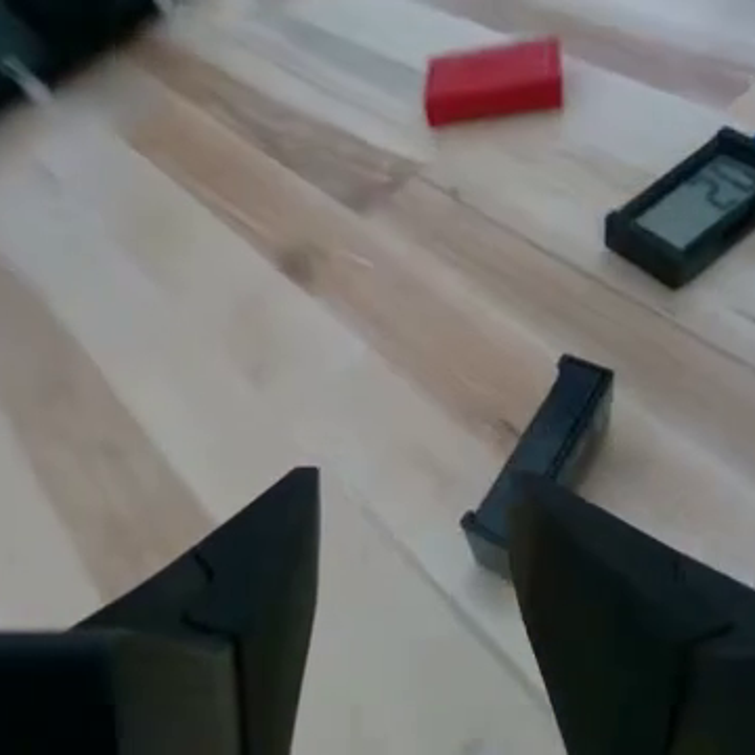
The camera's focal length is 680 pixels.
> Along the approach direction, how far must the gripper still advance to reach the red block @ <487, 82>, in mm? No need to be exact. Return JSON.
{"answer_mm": 241}
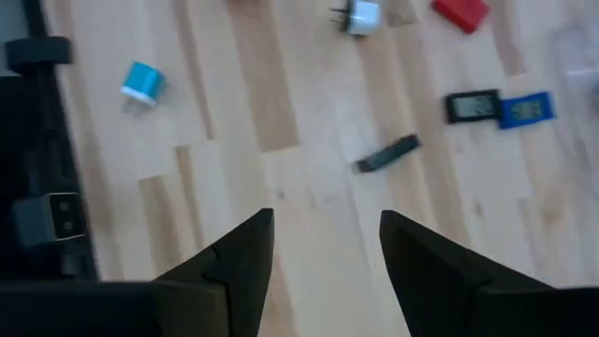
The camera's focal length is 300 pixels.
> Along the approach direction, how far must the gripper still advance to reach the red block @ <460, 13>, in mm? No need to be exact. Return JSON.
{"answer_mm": 300}
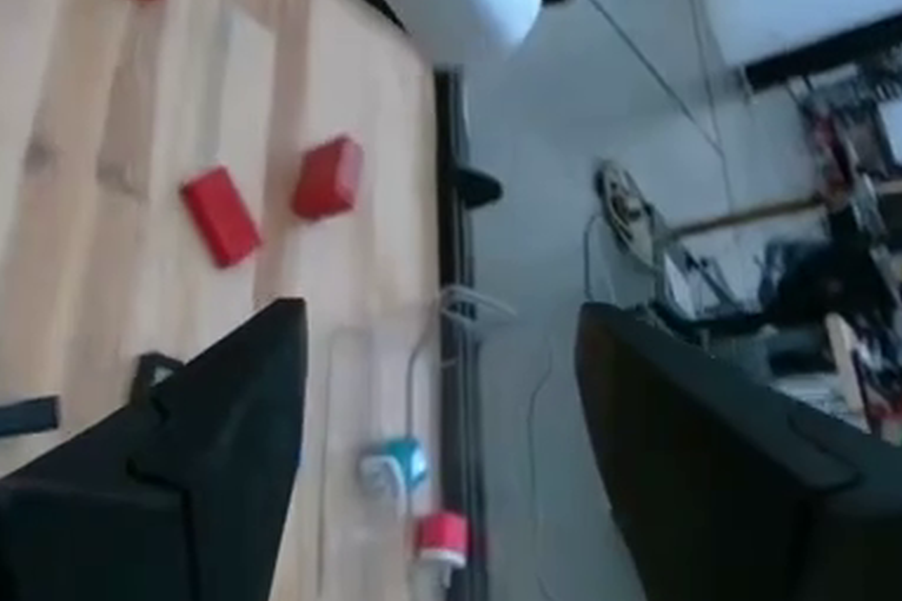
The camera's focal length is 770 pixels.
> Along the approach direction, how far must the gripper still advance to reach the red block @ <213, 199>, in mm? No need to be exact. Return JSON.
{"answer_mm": 378}
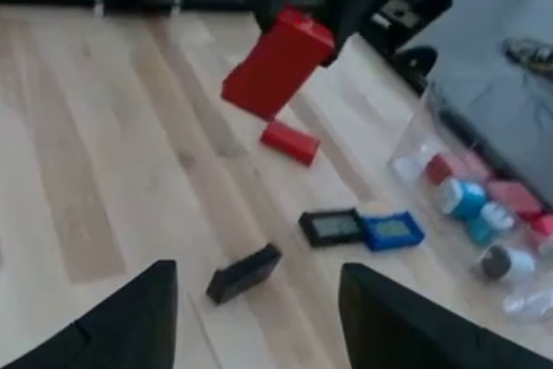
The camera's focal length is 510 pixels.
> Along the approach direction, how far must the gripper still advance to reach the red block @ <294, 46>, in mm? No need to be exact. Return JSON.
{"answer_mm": 182}
